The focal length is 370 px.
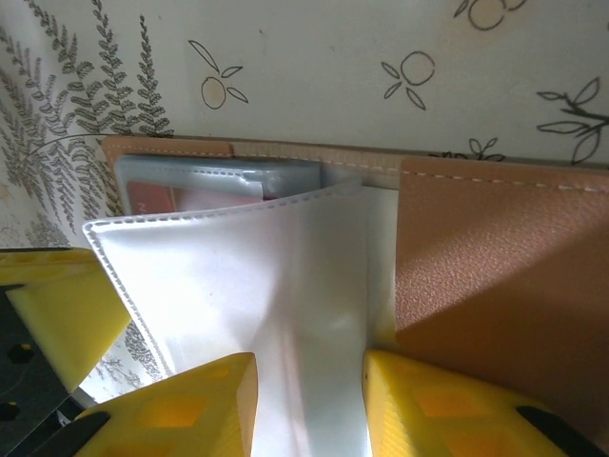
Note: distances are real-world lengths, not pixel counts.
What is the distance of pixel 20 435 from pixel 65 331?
0.032m

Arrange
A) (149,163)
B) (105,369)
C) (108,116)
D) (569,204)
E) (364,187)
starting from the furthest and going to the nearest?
(105,369)
(108,116)
(149,163)
(364,187)
(569,204)

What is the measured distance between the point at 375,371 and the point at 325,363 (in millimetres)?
18

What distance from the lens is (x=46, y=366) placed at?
107 mm

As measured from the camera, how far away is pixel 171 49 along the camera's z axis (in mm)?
97

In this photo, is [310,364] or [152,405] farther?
[310,364]

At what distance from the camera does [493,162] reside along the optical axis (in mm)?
61

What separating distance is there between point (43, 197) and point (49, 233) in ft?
0.077

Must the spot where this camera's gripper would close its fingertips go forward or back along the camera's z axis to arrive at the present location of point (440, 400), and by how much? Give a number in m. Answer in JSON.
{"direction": "back", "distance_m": 0.024}

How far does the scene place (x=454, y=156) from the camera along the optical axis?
0.218 ft

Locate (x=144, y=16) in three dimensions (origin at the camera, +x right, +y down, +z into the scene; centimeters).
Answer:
(-4.4, -5.6, 9.8)

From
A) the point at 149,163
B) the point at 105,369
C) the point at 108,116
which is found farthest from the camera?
the point at 105,369

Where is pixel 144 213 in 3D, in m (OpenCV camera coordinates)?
(-0.047, -0.004, 0.106)

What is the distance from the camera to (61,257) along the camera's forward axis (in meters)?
0.138

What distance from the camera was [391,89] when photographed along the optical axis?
6.8cm

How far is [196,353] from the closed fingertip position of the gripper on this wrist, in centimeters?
3.6

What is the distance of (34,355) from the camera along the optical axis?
0.105 meters

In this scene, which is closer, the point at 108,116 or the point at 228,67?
the point at 228,67

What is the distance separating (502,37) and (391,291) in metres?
0.051

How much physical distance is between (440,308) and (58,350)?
0.350 feet

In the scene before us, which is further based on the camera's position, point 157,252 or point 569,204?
point 157,252

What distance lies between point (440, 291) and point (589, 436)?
0.037 meters

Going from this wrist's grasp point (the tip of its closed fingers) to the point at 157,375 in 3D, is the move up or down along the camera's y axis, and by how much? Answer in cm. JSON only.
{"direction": "down", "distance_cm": 3.6}

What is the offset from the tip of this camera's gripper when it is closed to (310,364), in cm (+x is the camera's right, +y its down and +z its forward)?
(0.0, -0.1, 0.2)

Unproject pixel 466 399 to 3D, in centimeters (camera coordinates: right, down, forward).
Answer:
(2.9, 3.1, 6.8)

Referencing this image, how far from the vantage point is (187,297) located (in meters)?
0.097

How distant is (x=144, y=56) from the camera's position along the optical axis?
104 millimetres
